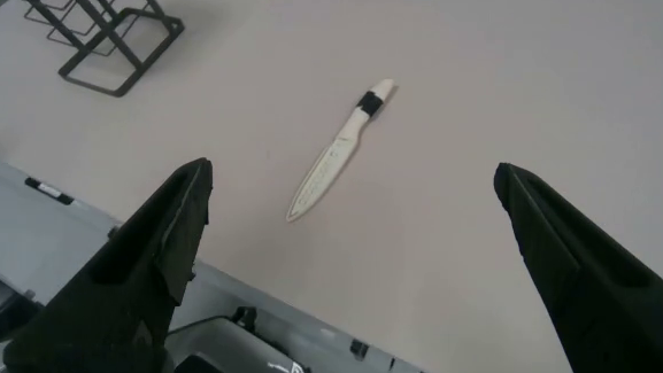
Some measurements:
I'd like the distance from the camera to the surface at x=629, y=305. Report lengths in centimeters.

approx. 7.0 centimeters

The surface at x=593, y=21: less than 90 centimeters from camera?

yes

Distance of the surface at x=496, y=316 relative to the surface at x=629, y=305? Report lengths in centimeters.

approx. 25.3 centimeters

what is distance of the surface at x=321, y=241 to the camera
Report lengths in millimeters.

approx. 343 millimeters

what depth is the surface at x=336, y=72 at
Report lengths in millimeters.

approx. 432 millimeters

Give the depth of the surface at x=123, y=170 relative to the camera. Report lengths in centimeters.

approx. 40.3 centimeters

